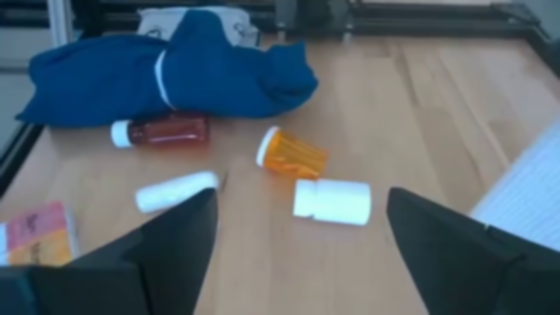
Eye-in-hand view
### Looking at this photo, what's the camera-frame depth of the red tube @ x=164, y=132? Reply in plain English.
The depth of the red tube @ x=164, y=132 is 339 mm.

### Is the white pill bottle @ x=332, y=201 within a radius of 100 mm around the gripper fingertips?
Nope

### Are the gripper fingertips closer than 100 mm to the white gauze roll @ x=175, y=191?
Nope

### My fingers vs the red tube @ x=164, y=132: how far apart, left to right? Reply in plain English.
Taken left-right from the claw, the red tube @ x=164, y=132 is located 141 mm left.

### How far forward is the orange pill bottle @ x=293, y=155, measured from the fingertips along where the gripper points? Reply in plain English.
The gripper's remaining advance to be level with the orange pill bottle @ x=293, y=155 is 206 mm.

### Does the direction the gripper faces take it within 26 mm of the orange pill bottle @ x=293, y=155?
Nope

